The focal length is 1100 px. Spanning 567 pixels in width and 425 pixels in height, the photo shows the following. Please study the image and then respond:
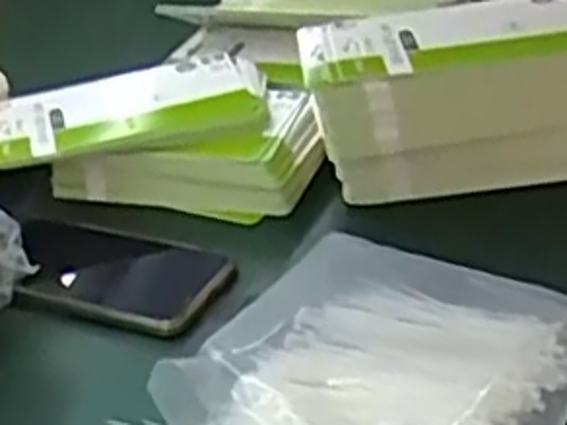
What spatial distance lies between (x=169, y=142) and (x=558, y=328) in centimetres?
28.2

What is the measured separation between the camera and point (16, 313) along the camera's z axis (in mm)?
655

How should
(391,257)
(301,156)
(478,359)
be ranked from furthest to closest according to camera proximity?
(301,156)
(391,257)
(478,359)

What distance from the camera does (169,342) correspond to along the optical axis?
2.074 ft

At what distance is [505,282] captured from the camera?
0.611 meters

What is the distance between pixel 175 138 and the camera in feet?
2.339

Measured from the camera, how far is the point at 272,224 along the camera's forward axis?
706 mm

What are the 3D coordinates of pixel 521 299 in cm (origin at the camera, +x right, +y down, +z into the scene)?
(13.1, 4.8, 60.0)

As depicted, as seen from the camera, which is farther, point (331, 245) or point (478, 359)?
point (331, 245)

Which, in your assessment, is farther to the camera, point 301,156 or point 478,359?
point 301,156

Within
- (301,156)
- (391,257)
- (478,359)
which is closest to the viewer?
(478,359)

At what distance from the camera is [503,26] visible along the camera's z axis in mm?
676

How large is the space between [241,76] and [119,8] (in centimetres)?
65.8

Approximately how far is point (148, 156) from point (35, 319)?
130 millimetres

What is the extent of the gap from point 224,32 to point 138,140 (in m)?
0.183

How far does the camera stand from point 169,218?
28.83 inches

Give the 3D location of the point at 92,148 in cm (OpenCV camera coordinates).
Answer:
(-12.4, -4.2, 71.8)

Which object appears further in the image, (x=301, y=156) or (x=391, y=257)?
(x=301, y=156)

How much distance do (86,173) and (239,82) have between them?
4.87 inches

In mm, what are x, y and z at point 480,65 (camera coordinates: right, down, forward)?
(111, -83, 607)

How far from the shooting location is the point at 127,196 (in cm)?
73.8

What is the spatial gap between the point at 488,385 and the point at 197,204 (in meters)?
0.261

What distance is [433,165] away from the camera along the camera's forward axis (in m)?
0.676
